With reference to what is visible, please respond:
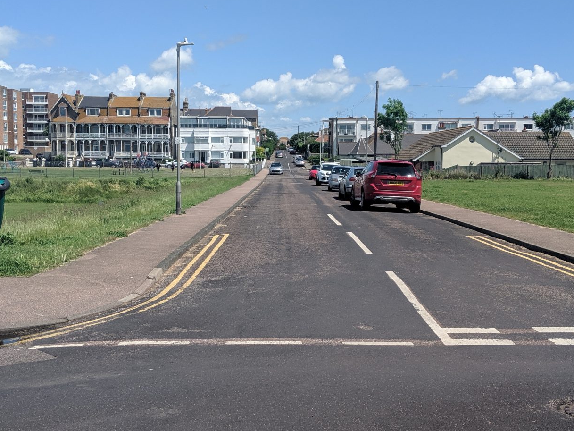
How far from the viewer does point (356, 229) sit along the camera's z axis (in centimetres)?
1944

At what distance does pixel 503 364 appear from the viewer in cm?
659

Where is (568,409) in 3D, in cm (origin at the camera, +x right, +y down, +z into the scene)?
(223, 153, 538)

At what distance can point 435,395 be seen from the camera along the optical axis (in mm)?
5677

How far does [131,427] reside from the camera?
4.97 metres

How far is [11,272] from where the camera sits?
1097 cm

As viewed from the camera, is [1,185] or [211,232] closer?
[1,185]

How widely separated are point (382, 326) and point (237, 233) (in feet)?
35.2

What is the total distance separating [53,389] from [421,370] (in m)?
3.32

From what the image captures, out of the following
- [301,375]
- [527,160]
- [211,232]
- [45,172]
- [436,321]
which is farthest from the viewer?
[527,160]

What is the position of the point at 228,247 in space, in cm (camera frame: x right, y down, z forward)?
(-136, 74, 1579)

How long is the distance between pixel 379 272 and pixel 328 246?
3.64 metres

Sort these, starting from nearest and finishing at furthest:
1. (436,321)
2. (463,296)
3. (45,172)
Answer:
(436,321)
(463,296)
(45,172)

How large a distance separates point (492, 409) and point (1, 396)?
402cm

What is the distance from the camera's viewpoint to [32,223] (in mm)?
20587

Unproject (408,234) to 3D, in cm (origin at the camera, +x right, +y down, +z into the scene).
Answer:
(325, 51, 1832)

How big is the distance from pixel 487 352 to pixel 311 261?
6504 mm

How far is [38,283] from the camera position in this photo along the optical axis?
33.7 feet

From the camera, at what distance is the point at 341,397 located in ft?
18.4

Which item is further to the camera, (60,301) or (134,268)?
(134,268)

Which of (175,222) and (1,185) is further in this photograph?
(175,222)

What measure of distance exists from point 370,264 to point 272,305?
13.3ft

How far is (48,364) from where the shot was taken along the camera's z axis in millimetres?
6632
